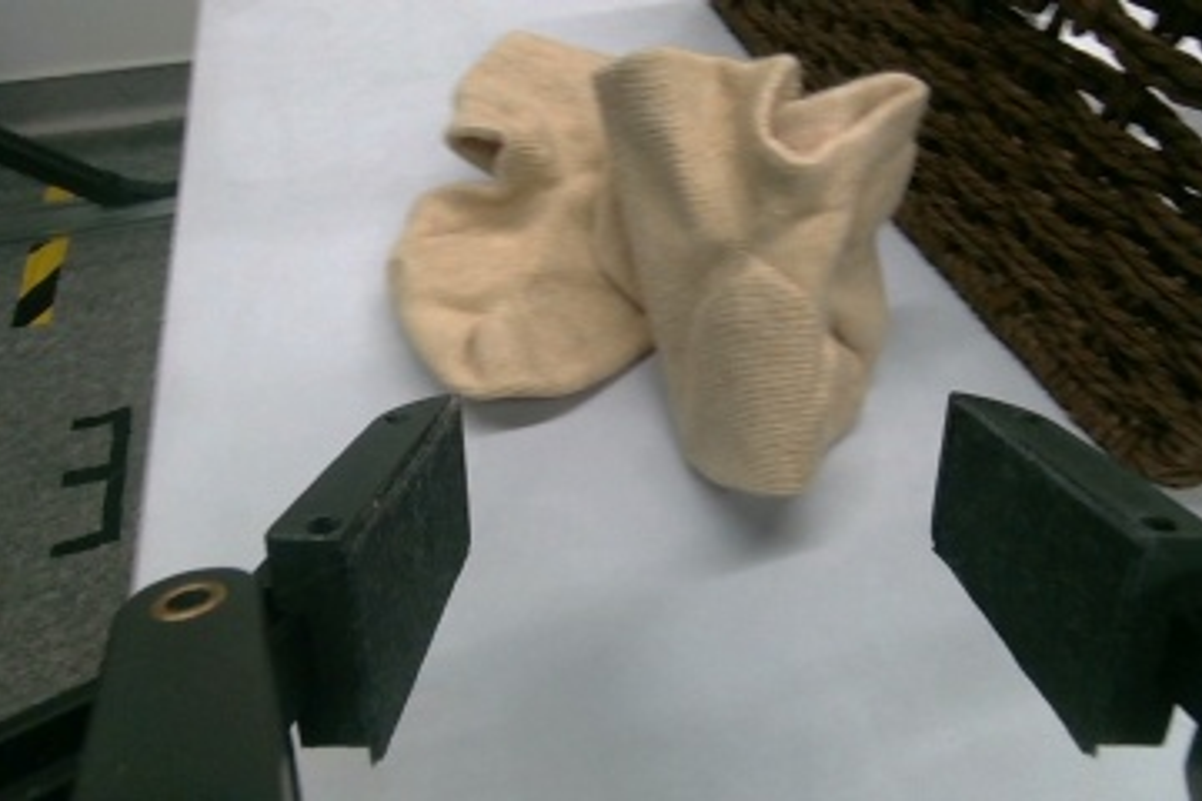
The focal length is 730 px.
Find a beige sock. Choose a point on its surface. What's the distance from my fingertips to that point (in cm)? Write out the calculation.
Where the fingertips would meet: at (690, 448), depth ≈ 11.4 cm
Beige sock: at (762, 171), depth ≈ 13.8 cm
Ahead = object depth − fingertip depth = 13.8 − 11.4 = 2.4 cm
Right of the fingertips ≈ 1.6 cm
Down from the fingertips ≈ -5.1 cm
Straight-line distance = √(ahead² + right² + down²) = √(2.4² + 1.6² + (-5.1)²) = 5.9 cm
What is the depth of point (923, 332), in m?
0.193
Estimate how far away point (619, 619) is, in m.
0.143
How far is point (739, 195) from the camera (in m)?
0.142
